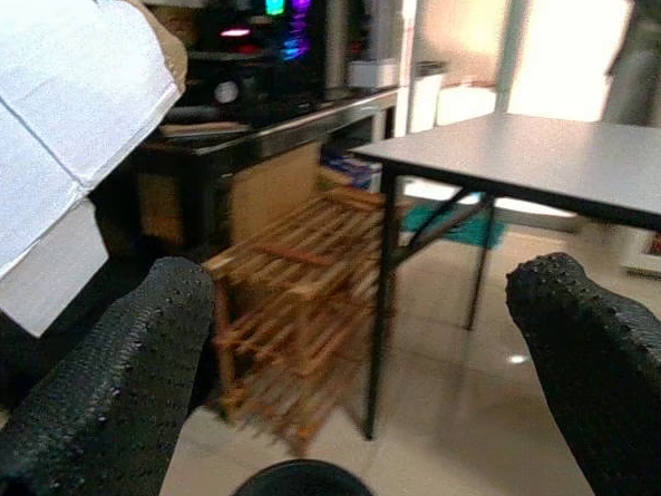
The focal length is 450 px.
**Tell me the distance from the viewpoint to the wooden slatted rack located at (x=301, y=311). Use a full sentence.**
The distance from the camera to the wooden slatted rack located at (x=301, y=311) comes out to 32.2 in.

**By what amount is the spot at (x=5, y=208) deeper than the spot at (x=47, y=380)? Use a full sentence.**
Depth-wise, the spot at (x=5, y=208) exceeds the spot at (x=47, y=380) by 3.9 in.

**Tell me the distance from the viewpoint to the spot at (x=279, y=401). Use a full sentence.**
The spot at (x=279, y=401) has a depth from the camera of 43.8 in.

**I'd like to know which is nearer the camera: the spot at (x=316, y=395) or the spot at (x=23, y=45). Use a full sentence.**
Of the two, the spot at (x=316, y=395) and the spot at (x=23, y=45), the one nearest the camera is the spot at (x=23, y=45).

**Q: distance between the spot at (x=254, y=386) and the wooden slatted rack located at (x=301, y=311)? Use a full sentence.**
The distance separating the spot at (x=254, y=386) and the wooden slatted rack located at (x=301, y=311) is roughly 15.1 in.

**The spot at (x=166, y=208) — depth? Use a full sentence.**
From the viewpoint of this photo, the spot at (x=166, y=208) is 39.8 in away.

